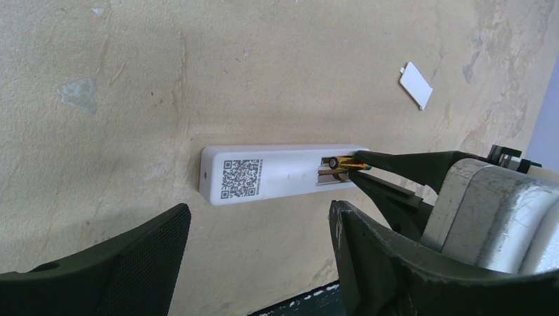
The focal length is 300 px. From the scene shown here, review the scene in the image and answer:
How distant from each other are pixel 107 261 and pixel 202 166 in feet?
0.38

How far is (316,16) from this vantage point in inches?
8.64

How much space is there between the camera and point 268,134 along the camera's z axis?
0.22 metres

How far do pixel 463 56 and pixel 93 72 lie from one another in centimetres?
39.0

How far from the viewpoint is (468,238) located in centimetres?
8.4

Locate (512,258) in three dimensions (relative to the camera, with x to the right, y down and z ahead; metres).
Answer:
(0.060, 0.026, 0.077)

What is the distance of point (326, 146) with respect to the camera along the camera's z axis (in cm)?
24.6

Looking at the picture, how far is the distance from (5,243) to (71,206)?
3.2 cm

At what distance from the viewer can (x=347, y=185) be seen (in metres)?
0.26

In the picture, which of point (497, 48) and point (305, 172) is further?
point (497, 48)

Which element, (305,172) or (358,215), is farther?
(305,172)

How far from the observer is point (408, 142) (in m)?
0.34

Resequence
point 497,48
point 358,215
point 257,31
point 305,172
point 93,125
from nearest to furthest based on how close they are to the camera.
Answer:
point 358,215, point 93,125, point 257,31, point 305,172, point 497,48

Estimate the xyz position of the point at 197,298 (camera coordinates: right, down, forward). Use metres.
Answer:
(-0.062, 0.106, 0.225)

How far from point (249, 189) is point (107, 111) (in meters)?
0.09

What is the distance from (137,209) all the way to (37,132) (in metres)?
0.07

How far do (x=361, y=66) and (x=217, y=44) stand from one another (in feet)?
0.44

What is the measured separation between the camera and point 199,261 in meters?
0.22

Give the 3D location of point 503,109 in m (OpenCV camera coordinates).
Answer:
(0.364, -0.078, 0.481)

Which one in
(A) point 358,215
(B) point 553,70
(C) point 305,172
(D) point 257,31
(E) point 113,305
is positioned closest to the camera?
(E) point 113,305

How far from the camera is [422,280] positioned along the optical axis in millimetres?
63

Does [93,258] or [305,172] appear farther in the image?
[305,172]

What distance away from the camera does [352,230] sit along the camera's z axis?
0.12 metres
